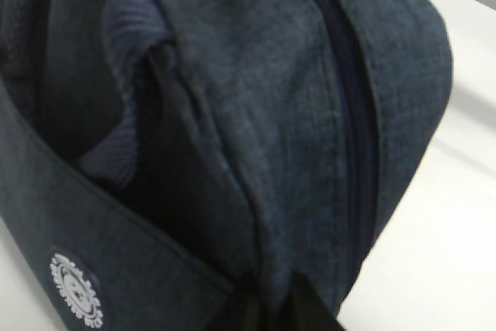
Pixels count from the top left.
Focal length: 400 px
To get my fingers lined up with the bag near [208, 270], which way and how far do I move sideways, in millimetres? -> Left 18mm.
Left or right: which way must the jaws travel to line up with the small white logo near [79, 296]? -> Left.
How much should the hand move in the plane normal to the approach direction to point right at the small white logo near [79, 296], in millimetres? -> Left 76mm, down 25mm.
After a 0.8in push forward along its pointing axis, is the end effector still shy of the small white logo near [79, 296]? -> Yes.
